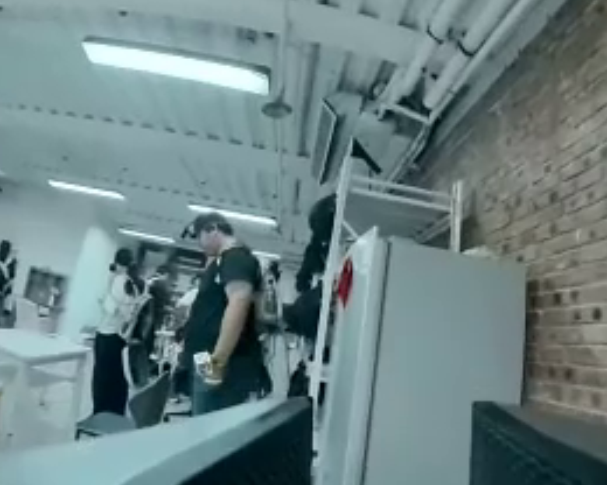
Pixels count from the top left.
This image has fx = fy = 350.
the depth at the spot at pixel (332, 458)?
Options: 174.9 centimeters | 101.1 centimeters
101.1 centimeters
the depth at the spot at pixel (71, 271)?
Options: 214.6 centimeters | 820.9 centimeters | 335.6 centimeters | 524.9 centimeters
524.9 centimeters
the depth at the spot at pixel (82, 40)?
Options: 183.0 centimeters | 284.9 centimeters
183.0 centimeters
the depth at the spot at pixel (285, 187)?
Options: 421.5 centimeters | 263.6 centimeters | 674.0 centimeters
421.5 centimeters
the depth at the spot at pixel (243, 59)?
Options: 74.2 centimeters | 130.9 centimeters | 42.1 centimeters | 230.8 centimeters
230.8 centimeters
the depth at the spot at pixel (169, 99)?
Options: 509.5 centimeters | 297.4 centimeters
297.4 centimeters
